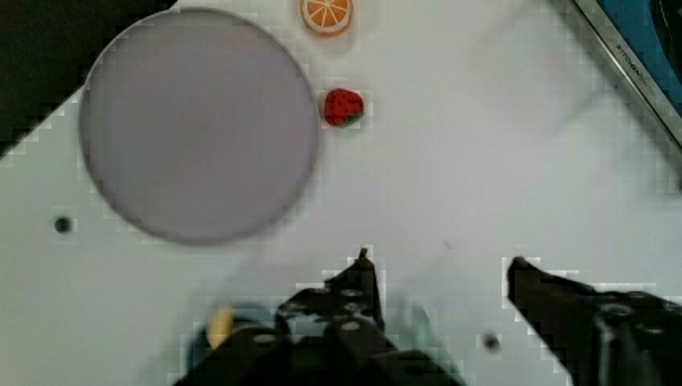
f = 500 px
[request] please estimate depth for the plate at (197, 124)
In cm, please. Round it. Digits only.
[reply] 52
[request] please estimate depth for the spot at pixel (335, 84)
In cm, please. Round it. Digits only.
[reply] 55
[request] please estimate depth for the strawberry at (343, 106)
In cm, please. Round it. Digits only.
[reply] 54
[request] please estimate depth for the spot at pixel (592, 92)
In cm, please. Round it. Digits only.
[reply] 54
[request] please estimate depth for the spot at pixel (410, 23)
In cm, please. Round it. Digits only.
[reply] 55
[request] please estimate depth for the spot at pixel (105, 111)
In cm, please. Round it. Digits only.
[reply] 51
